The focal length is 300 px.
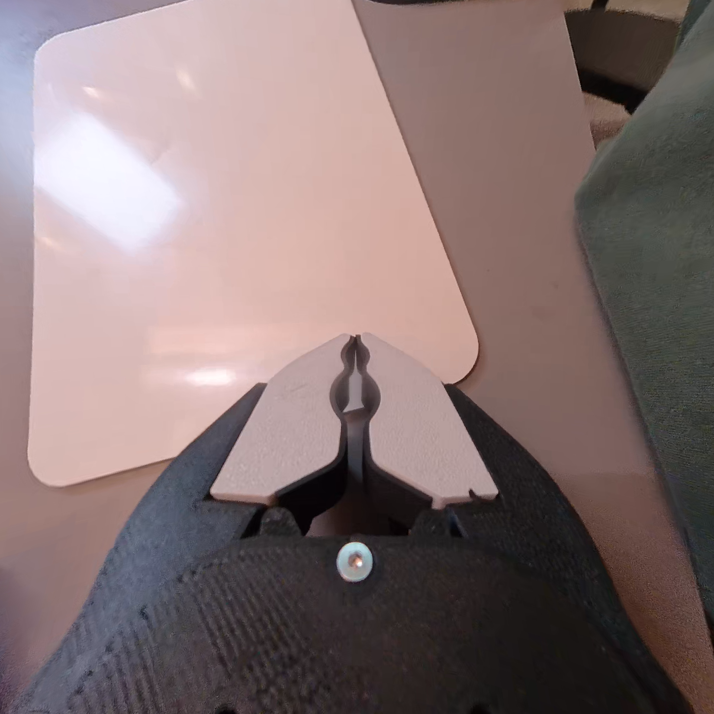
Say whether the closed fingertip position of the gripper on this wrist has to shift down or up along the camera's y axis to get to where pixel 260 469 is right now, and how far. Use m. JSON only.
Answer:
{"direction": "down", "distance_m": 0.035}

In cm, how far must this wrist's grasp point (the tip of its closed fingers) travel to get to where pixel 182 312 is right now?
9.9

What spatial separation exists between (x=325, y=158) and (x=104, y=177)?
0.140m

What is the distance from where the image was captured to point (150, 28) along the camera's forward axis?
21.9 cm

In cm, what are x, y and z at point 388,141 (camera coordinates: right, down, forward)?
(1.9, -13.2, 18.4)

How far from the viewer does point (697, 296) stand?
118 mm

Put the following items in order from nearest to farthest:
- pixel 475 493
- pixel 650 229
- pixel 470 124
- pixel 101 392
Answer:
1. pixel 475 493
2. pixel 650 229
3. pixel 101 392
4. pixel 470 124

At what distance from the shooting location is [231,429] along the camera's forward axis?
79mm

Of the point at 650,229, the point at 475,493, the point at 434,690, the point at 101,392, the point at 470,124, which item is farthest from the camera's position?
the point at 470,124

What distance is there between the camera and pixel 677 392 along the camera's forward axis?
4.76 inches

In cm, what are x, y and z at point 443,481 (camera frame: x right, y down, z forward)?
(1.9, 2.8, 6.7)

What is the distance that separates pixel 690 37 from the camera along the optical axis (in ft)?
0.436

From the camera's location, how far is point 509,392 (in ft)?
0.477

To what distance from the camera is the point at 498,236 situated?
0.165 m

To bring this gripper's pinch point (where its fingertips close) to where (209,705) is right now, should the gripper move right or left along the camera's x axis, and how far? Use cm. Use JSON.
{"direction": "left", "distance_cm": 1.8}

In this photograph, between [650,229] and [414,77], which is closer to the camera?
[650,229]

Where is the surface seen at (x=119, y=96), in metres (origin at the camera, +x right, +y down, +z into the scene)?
(-0.162, -0.178, 0.205)

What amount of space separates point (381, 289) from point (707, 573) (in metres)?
0.179

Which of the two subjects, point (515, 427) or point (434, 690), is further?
point (515, 427)

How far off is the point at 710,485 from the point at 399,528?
119 mm

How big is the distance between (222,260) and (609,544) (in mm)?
232

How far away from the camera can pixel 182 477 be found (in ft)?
0.220

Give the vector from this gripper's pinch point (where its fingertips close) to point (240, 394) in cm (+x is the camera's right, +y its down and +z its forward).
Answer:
(-5.8, 2.8, 0.7)

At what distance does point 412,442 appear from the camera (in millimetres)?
76

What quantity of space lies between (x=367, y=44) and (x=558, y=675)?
0.995ft

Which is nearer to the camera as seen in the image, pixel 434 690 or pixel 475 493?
pixel 434 690

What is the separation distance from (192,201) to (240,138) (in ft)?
0.173
